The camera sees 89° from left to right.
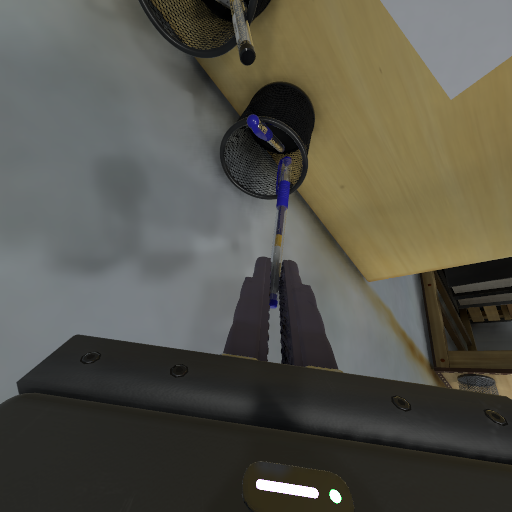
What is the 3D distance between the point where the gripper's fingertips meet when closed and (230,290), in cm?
6.1

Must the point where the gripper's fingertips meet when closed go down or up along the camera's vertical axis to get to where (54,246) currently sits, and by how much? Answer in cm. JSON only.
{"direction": "up", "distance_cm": 1.9}

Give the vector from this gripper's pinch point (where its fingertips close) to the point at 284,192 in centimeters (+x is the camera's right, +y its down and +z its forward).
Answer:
(1.1, -7.1, 2.9)

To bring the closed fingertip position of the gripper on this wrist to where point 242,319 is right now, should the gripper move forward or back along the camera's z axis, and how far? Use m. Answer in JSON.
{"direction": "back", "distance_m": 0.092}

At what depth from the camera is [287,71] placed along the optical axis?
0.272 meters

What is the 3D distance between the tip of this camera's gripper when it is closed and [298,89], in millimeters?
206

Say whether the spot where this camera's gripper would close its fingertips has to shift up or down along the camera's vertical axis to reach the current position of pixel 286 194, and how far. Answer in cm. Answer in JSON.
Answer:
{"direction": "up", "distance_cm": 7.0}

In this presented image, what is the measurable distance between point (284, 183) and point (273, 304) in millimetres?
115

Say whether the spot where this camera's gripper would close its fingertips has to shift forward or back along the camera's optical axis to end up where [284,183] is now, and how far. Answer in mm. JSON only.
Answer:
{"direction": "forward", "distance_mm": 33}

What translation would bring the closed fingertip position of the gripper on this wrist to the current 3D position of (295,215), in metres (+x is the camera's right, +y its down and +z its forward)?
(0.043, -0.073, 0.174)

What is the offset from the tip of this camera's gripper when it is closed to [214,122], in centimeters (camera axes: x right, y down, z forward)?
(-6.3, -16.6, 8.7)

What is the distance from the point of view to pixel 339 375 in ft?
0.242

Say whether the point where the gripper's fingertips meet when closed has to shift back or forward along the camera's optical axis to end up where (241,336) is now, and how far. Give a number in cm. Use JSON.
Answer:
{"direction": "back", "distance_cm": 10.5}

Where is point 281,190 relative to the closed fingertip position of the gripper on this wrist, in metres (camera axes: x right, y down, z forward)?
(0.008, -0.074, 0.031)

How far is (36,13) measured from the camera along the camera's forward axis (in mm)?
179

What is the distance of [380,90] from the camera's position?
0.264m

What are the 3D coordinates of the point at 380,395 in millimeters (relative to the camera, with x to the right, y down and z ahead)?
(33, 37, 69)

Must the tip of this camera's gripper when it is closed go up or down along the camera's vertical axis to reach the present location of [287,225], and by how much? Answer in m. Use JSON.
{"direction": "up", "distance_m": 0.055}
